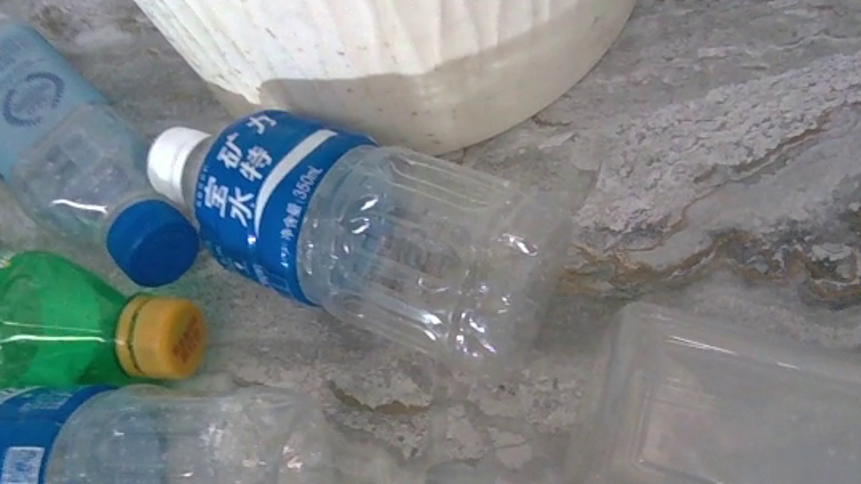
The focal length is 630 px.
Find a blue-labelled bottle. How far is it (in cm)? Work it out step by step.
Position in the image: (48, 133)
Endpoints: (19, 199), (115, 112)
Size in pixels = √((115 - 19)² + (199 - 112)²) = 130 px
Real size ≈ 5.1 cm
Distance = focal length × real size / size in pixels = 630 × 5.1 / 130 = 24.7 cm
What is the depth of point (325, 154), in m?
0.201
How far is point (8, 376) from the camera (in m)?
0.221
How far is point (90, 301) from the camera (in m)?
0.228
